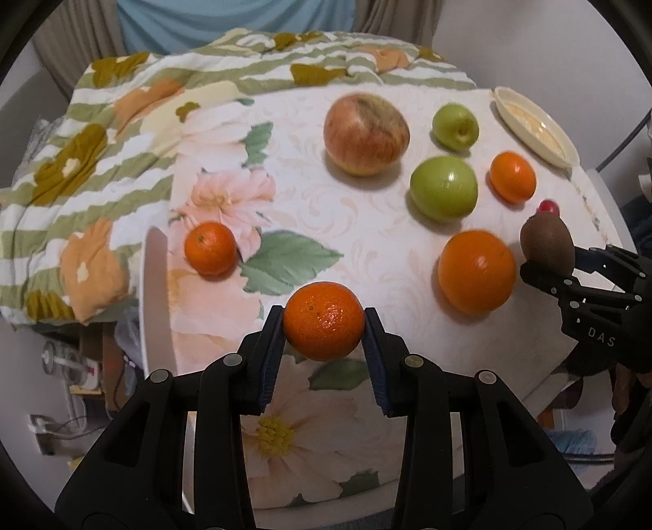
Query: so where's the small mandarin relative to the camera? x, y, z please, in centimetres, axes x right, y down, z forward.
Result: 0.0, 2.9, 9.9
